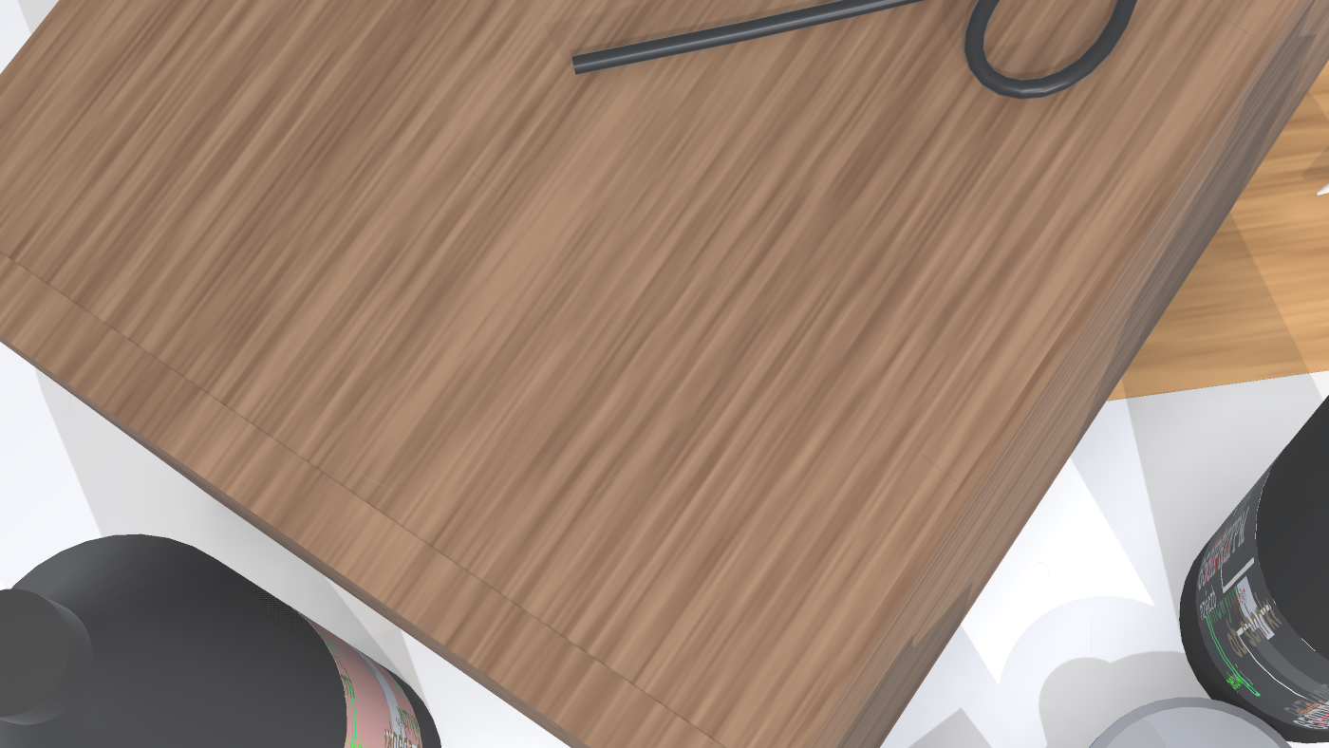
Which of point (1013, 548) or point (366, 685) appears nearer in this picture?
point (366, 685)

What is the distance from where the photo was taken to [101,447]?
830 mm

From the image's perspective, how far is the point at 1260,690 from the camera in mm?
701

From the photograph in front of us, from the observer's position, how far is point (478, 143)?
0.525 m

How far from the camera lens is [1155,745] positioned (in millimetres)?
729

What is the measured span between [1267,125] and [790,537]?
0.993 ft

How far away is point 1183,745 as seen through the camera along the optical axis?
28.69 inches

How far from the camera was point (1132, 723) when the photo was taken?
732 mm

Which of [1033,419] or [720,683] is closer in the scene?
[720,683]

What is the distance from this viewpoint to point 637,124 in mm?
522

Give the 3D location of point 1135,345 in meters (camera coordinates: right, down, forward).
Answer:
(0.170, -0.010, 0.757)

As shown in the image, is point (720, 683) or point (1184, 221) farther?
point (1184, 221)

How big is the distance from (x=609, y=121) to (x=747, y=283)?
5.5 centimetres

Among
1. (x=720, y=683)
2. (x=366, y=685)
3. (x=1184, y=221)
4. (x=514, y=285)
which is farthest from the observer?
(x=366, y=685)

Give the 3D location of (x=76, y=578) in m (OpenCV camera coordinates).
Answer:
(-0.151, 0.052, 0.538)

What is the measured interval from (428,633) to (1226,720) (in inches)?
13.82

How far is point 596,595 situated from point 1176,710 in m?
0.317

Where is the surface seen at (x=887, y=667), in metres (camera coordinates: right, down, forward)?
(0.060, 0.079, 0.562)

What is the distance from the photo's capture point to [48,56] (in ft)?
1.777

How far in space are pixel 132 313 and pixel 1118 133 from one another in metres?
0.247

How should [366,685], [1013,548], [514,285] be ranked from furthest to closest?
[1013,548], [366,685], [514,285]

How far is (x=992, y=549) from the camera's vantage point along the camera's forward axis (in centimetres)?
68.6

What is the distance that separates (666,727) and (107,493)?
41.0 cm
